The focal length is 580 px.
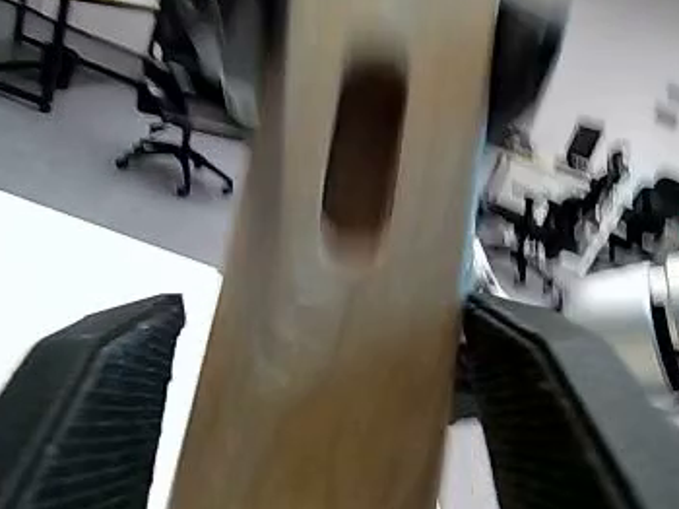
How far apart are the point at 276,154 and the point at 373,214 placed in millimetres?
18

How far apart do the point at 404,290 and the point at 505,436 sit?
2.5 cm

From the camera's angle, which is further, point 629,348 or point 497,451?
point 629,348

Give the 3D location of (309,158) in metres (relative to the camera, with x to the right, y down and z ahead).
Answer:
(-0.005, -0.015, 0.091)

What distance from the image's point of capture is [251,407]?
0.286 feet

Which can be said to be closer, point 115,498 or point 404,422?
point 115,498

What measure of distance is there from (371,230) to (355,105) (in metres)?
0.02

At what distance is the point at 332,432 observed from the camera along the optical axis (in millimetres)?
88

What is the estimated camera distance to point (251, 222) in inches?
3.61

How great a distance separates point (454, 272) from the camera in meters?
0.09

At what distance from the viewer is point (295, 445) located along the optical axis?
0.286 ft

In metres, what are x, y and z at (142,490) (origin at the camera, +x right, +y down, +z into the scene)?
(-0.027, 0.032, 0.078)

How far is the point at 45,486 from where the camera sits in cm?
5.3

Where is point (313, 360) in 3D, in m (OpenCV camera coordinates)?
(-0.004, 0.016, 0.089)

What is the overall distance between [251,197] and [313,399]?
0.03m

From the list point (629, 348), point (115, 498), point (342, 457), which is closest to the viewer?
point (115, 498)

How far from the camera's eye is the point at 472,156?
0.312ft

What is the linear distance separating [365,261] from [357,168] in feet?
0.05

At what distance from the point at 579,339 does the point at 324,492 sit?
0.04 m

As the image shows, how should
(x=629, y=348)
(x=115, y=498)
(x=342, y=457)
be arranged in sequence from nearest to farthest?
1. (x=115, y=498)
2. (x=342, y=457)
3. (x=629, y=348)

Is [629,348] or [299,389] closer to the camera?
[299,389]

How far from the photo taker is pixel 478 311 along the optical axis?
9.0cm

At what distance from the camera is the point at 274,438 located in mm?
87
